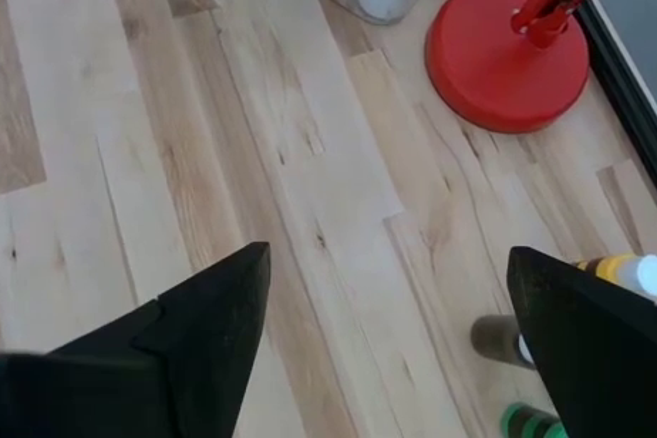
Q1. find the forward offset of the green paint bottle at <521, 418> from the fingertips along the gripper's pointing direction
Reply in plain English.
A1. The green paint bottle at <521, 418>: 15.4cm.

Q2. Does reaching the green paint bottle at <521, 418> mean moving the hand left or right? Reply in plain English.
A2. Right, judging by the image.

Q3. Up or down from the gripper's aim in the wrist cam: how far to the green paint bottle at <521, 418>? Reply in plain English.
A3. 21.9cm down relative to the gripper axis.

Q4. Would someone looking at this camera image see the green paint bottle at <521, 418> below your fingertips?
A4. Yes.

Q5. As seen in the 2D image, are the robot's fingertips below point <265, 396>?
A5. No.

